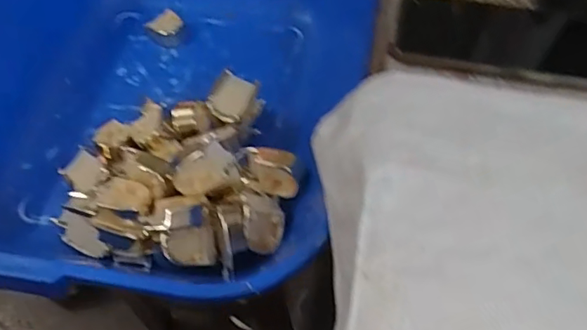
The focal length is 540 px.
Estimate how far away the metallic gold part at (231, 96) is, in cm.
64.2
